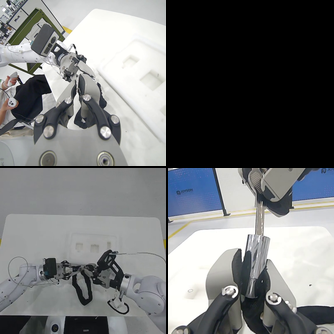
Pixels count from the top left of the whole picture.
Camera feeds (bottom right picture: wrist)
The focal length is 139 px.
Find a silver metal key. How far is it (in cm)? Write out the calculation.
Location: (260, 216)
Opposite edges: (246, 244), (268, 248)
Size in pixels = √((268 − 246)² + (248 − 244)²) = 22 px
Real size ≈ 1.9 cm
Depth = focal length × real size / size in pixels = 139 × 1.9 / 22 = 12.0 cm
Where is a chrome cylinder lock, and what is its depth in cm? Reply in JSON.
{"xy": [255, 260], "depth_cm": 11.3}
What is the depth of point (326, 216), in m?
2.243
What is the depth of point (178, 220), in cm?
339.0
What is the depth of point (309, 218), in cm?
230.2
